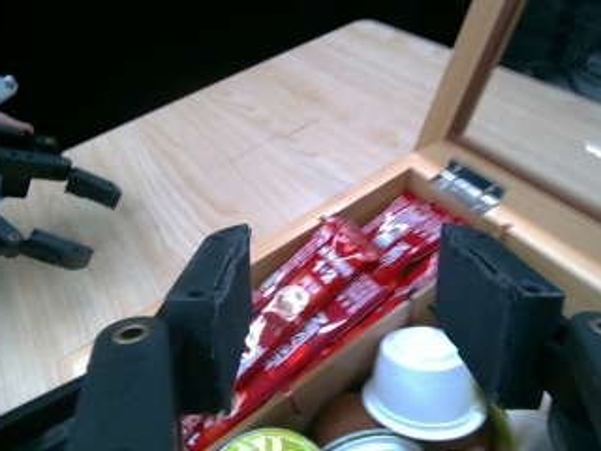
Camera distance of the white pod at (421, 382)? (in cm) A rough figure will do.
17 cm or so.
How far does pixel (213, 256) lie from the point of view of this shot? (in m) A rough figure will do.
Roughly 0.09 m.
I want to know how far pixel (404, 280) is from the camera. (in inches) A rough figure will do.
It's about 9 in away.
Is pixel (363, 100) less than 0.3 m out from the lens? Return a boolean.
false
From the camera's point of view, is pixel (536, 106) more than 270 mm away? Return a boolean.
true
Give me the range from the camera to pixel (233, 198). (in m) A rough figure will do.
The depth is 0.36 m.
